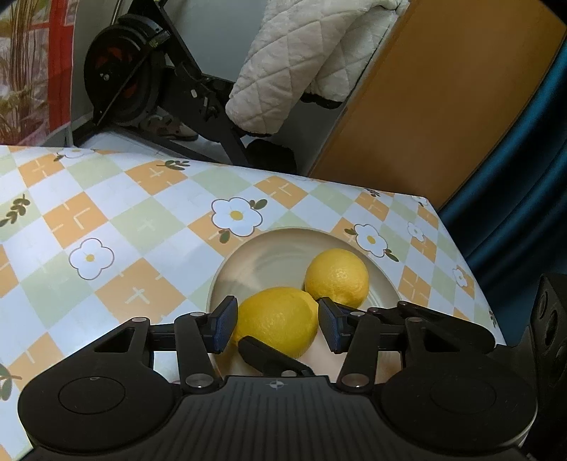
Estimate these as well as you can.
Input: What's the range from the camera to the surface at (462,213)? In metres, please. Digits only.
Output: 0.507
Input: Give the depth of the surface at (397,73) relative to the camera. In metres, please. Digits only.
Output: 0.380
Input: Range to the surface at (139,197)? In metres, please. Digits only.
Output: 0.250
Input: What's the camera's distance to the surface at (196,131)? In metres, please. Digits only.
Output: 0.942
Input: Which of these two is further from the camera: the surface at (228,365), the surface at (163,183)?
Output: surface at (163,183)
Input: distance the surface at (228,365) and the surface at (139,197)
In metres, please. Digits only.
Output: 0.190
